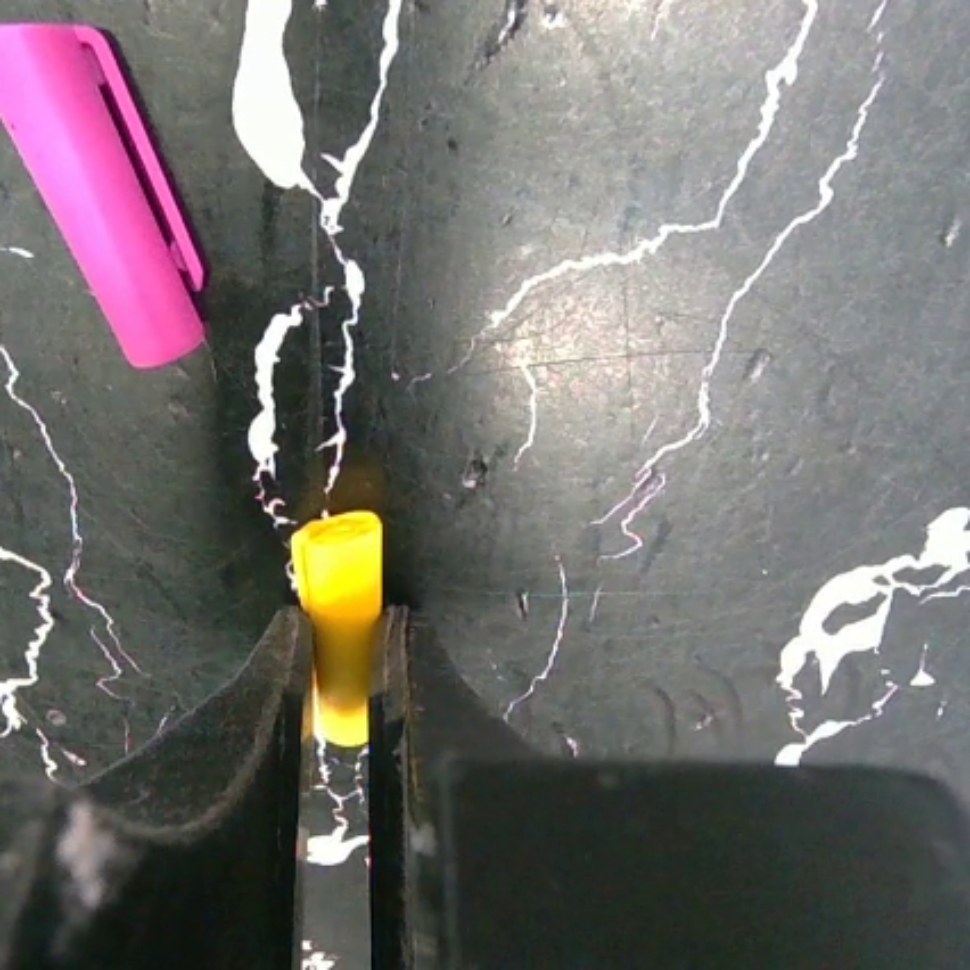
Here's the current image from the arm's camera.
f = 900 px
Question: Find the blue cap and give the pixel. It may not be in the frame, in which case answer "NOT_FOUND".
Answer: NOT_FOUND

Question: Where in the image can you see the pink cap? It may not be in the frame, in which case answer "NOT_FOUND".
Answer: 94,185

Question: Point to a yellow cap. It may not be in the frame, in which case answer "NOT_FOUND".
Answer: 338,618

